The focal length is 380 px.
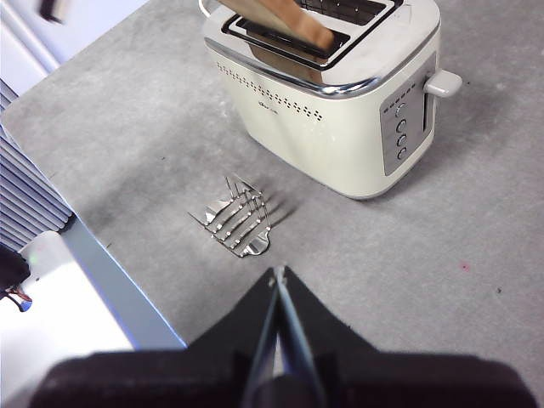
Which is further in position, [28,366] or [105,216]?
[105,216]

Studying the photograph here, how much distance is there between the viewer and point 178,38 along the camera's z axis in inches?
31.69

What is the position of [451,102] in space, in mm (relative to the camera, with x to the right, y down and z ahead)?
(230, -134, 513)

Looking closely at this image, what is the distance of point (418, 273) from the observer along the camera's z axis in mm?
400

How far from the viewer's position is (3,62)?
1242 mm

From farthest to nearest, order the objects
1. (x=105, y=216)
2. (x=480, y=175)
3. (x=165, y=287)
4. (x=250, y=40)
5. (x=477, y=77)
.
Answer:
(x=105, y=216)
(x=477, y=77)
(x=165, y=287)
(x=480, y=175)
(x=250, y=40)

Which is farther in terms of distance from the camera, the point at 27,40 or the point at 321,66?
the point at 27,40

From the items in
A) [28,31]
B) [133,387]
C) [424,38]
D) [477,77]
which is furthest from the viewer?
[28,31]

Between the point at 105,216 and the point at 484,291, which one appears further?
the point at 105,216

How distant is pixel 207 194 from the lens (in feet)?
1.775

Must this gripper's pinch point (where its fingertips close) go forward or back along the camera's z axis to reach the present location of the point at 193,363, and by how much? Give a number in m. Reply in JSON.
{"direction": "back", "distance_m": 0.068}

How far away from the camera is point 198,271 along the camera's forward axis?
47.4cm

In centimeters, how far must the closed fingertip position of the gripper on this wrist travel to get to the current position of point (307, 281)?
31.2

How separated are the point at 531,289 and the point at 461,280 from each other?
0.060 m

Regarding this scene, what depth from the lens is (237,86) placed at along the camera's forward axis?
449 mm

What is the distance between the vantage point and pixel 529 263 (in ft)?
1.232

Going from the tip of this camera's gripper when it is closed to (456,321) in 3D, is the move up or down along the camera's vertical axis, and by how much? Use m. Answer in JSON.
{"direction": "down", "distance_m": 0.083}

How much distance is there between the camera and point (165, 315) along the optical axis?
450mm

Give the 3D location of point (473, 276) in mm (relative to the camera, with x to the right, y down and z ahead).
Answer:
(194, 74, 383)

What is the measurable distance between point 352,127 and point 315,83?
5.2 cm

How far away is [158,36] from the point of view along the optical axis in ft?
2.727

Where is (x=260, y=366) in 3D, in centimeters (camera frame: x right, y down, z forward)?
(-0.4, 3.7, 8.6)

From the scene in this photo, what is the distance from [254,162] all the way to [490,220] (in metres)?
0.306

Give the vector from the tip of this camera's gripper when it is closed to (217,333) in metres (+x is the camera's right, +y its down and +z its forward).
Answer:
(-0.015, 0.000, -0.037)

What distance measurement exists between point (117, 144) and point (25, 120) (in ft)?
0.912

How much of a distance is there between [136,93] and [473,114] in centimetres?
57.9

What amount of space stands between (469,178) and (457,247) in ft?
0.303
